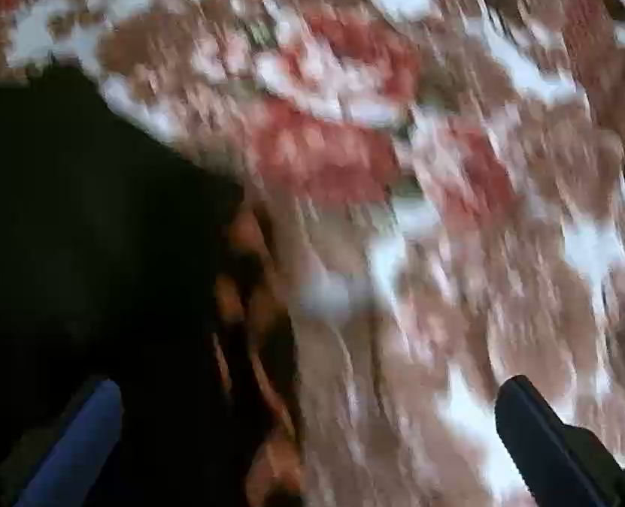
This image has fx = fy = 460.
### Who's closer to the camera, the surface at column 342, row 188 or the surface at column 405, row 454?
the surface at column 405, row 454

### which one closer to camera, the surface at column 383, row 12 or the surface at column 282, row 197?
the surface at column 282, row 197

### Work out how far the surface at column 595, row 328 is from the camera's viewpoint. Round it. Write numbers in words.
fourteen inches

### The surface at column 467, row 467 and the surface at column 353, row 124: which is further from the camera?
the surface at column 353, row 124

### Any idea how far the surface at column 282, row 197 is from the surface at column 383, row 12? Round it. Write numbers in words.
twelve inches

